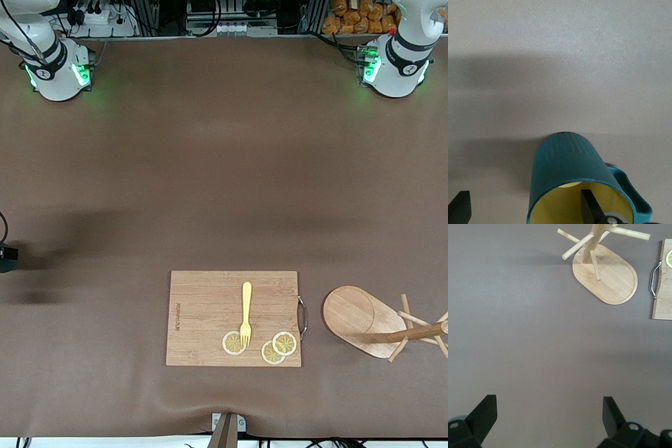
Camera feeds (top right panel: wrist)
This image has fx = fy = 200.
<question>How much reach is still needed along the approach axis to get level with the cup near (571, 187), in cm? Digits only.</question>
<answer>5.8</answer>
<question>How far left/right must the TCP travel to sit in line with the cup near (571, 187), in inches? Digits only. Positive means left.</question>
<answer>-1.9</answer>
